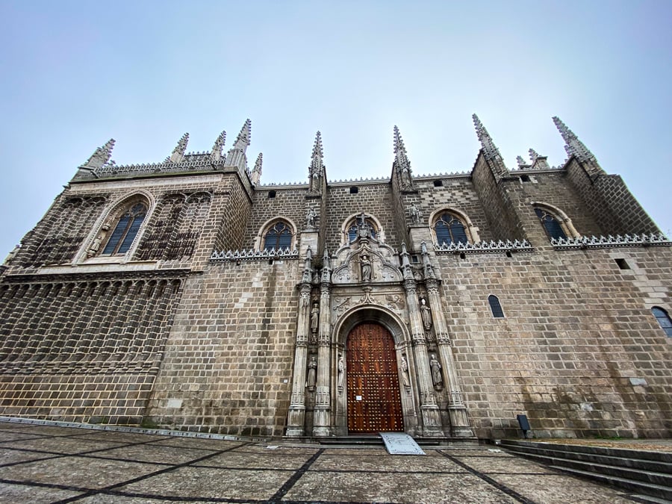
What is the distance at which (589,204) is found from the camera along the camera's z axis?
53.7ft

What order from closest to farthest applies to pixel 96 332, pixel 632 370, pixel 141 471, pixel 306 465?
pixel 141 471, pixel 306 465, pixel 632 370, pixel 96 332

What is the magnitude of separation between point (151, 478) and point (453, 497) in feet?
13.8

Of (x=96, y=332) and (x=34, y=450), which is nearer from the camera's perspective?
(x=34, y=450)

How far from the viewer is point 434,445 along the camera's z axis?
8367 millimetres

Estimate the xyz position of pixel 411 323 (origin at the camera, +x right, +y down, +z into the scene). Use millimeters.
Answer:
(3028, 2893, 10656)

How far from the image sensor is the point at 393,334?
36.4 feet

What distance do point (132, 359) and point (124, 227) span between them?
8.75m

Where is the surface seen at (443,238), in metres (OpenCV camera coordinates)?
(6.88, -0.86, 16.95)

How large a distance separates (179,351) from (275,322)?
4.10 meters

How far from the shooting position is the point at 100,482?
137 inches

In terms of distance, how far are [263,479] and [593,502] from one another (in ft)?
15.2

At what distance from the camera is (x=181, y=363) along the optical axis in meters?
10.8

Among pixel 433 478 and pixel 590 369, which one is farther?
pixel 590 369

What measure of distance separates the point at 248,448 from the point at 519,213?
15181 millimetres

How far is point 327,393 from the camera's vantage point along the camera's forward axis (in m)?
9.55

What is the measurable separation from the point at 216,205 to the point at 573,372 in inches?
719

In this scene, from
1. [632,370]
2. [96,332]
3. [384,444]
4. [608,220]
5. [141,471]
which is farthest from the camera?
[608,220]

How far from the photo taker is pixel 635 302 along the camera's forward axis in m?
10.9

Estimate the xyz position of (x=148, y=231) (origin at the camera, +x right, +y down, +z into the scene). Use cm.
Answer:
(-1049, -113, 1480)

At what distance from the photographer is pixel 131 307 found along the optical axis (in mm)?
12227

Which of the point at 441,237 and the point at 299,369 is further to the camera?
the point at 441,237

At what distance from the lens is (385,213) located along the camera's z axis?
17844mm
